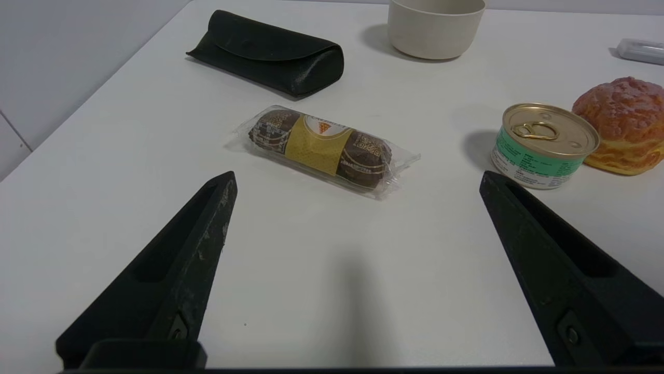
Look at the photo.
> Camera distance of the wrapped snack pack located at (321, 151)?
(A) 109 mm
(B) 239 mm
(B) 239 mm
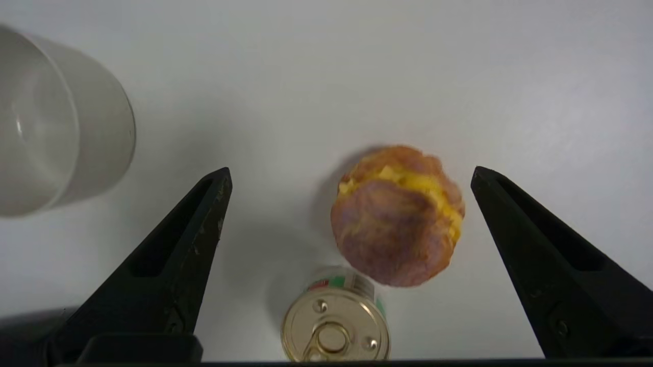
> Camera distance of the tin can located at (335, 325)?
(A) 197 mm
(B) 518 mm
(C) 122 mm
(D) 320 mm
(A) 197 mm
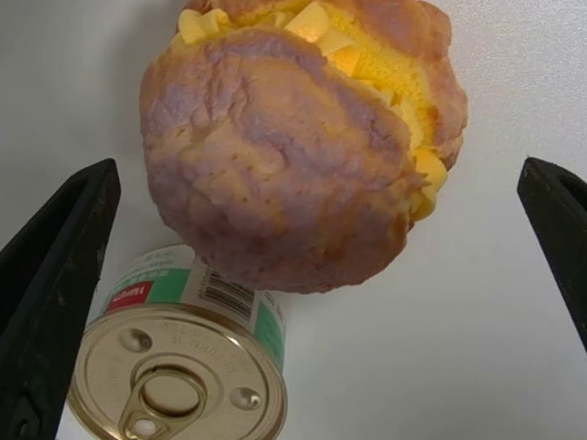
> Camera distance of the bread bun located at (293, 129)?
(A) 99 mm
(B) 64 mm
(A) 99 mm
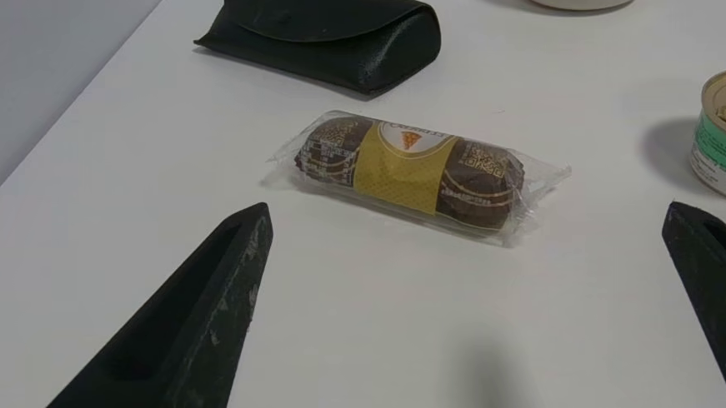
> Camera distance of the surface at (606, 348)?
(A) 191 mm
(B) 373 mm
(A) 191 mm
